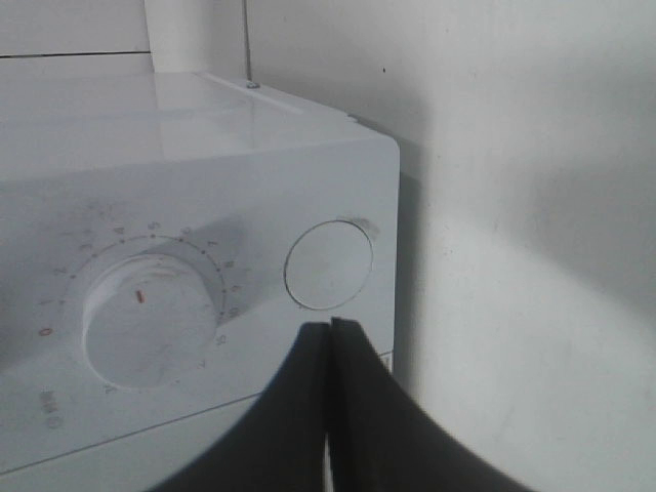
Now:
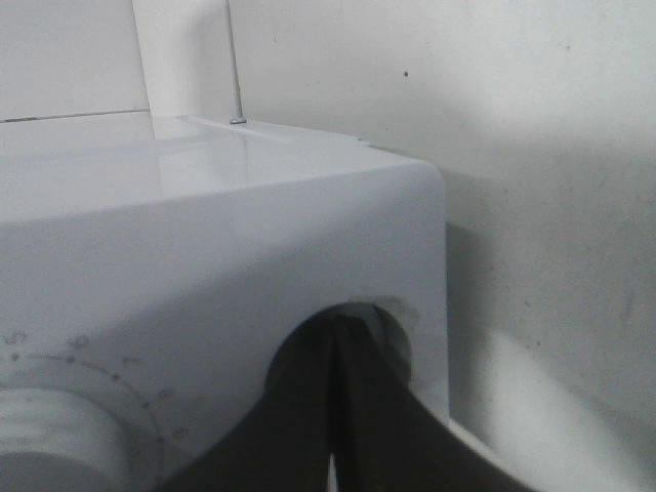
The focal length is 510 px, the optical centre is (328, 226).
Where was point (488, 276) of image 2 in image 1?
[426, 211]
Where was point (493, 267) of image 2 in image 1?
[429, 205]
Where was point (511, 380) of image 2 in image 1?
[436, 277]
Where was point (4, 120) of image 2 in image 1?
[11, 56]
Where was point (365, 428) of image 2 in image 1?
on the gripper
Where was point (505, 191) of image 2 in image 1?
[439, 157]
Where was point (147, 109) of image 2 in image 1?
[147, 51]
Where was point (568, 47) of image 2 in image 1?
[474, 75]
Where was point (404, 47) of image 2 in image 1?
[384, 51]
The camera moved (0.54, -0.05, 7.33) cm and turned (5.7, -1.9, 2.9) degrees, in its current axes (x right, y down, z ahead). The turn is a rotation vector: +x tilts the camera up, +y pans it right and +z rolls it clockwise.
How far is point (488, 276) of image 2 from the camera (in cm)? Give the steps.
Match in image 1: (426, 211)
Lens distortion: small
Without the rotation = (426, 211) rotated by (-5.7, 1.9, -2.9) degrees = (444, 256)
Parallax in x = 444 - 488 = -44 px
Pixels from centre = 444 - 328 = 116 px
Depth = (focal length * move right - pixels from centre * move ahead) / parallax = (510 * 0.54 - 116 * 7.33) / (-44) = (275.4 - 850.28) / (-44) = -574.88 / (-44) = 13.1 cm
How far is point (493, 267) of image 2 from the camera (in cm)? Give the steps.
Match in image 1: (429, 205)
Lens distortion: small
Without the rotation = (429, 205) rotated by (-5.7, 1.9, -2.9) degrees = (447, 250)
Parallax in x = 447 - 493 = -46 px
Pixels from centre = 447 - 328 = 119 px
Depth = (focal length * move right - pixels from centre * move ahead) / parallax = (510 * 0.54 - 119 * 7.33) / (-46) = (275.4 - 872.27) / (-46) = -596.87 / (-46) = 13.0 cm
